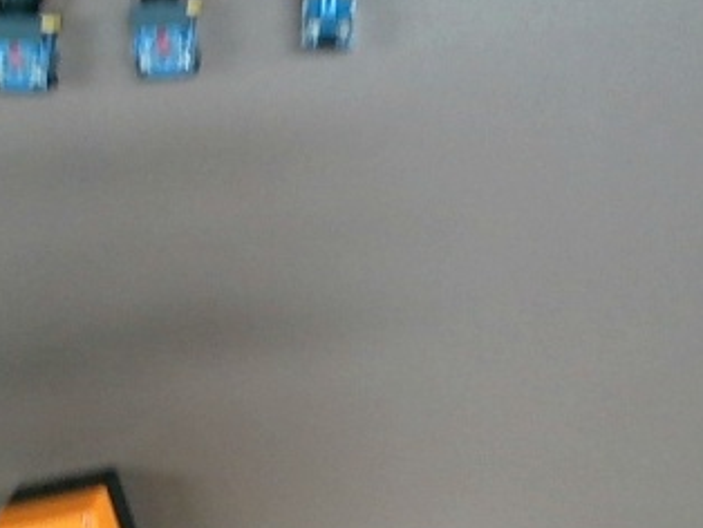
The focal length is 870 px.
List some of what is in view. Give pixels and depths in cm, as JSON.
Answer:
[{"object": "green-capped button", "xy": [16, 14], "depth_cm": 48.2}]

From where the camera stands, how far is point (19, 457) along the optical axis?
0.571m

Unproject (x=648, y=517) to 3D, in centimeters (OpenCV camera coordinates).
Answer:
(20.9, 17.9, 60.0)

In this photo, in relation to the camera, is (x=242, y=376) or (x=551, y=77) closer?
(x=551, y=77)

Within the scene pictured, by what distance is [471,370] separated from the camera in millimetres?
568

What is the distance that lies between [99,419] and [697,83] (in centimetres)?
43.2

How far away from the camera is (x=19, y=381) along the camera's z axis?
55.9cm

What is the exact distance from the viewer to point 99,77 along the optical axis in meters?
0.515

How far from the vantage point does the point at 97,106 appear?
519mm

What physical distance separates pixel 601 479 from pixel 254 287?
273mm

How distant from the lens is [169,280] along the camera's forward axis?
546mm

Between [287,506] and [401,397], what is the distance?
112 mm

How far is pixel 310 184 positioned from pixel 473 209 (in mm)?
102

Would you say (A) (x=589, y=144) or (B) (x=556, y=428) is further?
(B) (x=556, y=428)

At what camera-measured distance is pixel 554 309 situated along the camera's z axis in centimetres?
55.8

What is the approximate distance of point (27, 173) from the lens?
0.527 metres

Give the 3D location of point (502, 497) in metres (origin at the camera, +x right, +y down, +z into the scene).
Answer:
(0.105, 0.162, 0.592)

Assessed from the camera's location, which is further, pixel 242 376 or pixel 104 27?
pixel 242 376
